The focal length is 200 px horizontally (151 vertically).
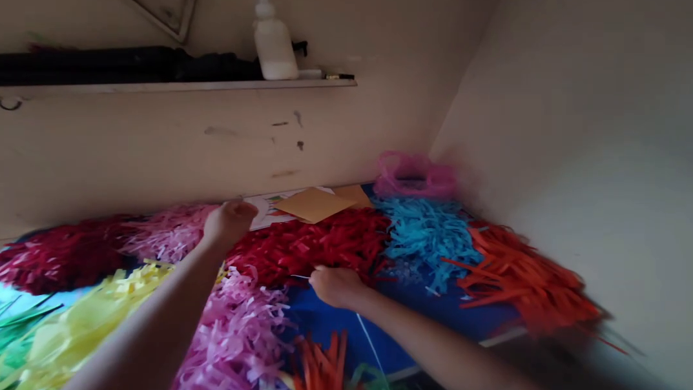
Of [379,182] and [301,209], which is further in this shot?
[379,182]

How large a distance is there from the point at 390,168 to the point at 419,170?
15.0 centimetres

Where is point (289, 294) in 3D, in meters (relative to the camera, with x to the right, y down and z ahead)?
(-0.114, 0.267, 0.393)

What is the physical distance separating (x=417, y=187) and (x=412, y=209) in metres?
0.199

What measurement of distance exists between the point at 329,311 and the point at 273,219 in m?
0.330

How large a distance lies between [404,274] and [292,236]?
28.0cm

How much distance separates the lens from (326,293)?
1.123 feet

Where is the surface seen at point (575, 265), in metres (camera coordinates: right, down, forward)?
(0.599, 0.248, 0.541)

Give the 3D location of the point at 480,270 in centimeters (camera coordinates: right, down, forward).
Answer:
(26.7, 20.0, 40.7)

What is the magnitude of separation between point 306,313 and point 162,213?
0.516m

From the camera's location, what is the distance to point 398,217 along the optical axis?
516 millimetres

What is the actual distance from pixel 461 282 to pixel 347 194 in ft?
1.382

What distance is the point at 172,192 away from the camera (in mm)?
538

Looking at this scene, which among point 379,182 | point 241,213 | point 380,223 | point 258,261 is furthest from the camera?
point 379,182

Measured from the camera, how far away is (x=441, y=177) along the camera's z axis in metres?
0.625

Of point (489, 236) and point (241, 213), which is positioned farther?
point (489, 236)

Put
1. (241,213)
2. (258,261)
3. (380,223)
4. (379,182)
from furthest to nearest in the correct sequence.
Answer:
1. (379,182)
2. (380,223)
3. (258,261)
4. (241,213)

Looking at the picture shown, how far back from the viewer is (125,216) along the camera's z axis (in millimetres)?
545

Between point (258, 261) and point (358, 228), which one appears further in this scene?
point (358, 228)

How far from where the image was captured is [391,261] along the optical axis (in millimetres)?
461

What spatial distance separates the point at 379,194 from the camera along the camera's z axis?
657 millimetres

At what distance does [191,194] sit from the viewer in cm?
56.4

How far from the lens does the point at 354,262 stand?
427 mm
